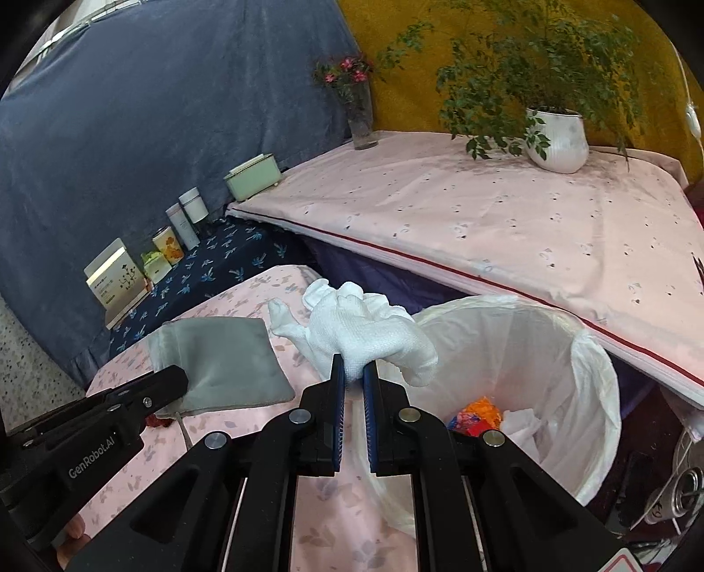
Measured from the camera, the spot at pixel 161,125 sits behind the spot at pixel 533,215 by 13 in.
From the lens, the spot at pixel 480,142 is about 17 in away.
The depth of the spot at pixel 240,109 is 32 in.
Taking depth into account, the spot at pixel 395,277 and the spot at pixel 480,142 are 15 in apart.
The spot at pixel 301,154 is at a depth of 42 in.
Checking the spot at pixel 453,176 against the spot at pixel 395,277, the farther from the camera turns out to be the spot at pixel 395,277.
